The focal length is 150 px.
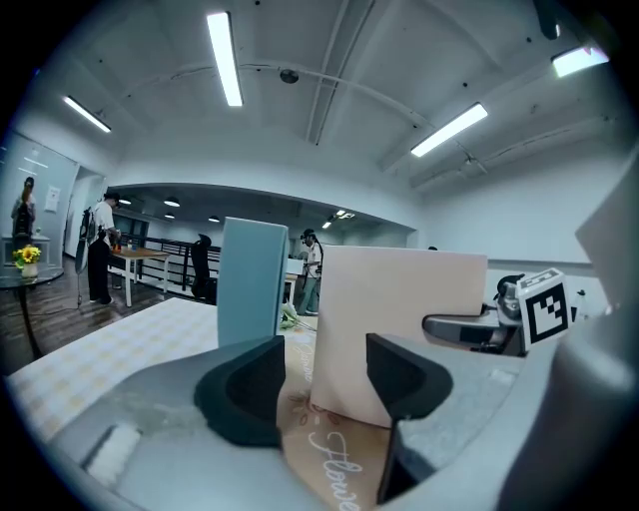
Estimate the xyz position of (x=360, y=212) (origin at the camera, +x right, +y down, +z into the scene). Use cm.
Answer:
(70.6, -95.0, 283.4)

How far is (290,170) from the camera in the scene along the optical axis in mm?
2510

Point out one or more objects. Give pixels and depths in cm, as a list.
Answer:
- blue box (250, 283): 12.6 cm

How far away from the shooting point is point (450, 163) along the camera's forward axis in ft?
6.650

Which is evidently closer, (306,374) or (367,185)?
(306,374)

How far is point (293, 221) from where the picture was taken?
593.7 cm

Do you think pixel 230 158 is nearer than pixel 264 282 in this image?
No

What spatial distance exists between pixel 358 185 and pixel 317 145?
3.857ft

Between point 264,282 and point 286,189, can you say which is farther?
point 286,189

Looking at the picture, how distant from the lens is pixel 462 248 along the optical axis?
2.173 metres

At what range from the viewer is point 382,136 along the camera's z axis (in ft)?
7.144

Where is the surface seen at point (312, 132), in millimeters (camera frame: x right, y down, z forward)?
(-238, -2386, 2299)

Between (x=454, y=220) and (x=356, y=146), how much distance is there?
2.425m

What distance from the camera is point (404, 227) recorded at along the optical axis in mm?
3164

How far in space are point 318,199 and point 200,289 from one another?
2.351 metres

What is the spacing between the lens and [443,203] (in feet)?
8.519

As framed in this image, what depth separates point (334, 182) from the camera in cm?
270.8

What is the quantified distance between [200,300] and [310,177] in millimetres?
2934
